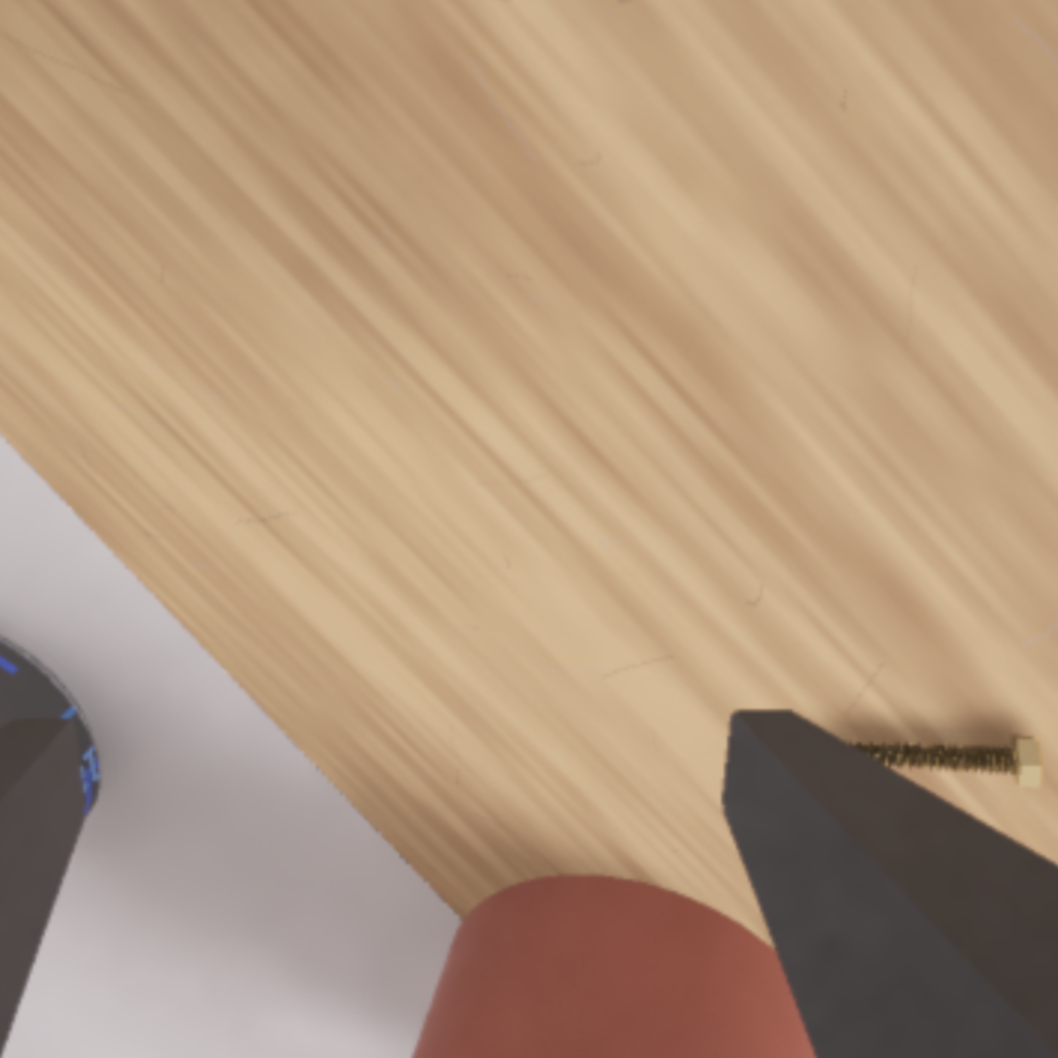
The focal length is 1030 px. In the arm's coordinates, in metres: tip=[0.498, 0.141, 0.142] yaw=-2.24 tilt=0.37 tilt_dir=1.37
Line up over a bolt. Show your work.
Bolt: at (967, 758)
Going straight down, the gripper lands at: (532, 493)
Error right in the picture ≈ 0.077 m
Error up in the picture ≈ -0.036 m
Picture right, in the arm's axes = (cos(yaw), sin(yaw)) = (cos(-2.24), sin(-2.24)) = (-0.620, -0.784)
Picture up, in the arm's axes = (-sin(yaw), cos(yaw)) = (0.784, -0.620)
Move = error right · picture right + error up · picture up = 0.077 · (-0.620, -0.784) + (-0.036) · (0.784, -0.620) = (-0.076, -0.038) m
New position = tip + move = (0.498, 0.141) + (-0.076, -0.038) = (0.422, 0.103) m
Length of the move = √((-0.076)² + (-0.038)²) = 0.085 m
Lined up already (within 0.02 m)? 0.085 ≥ 0.02, so no
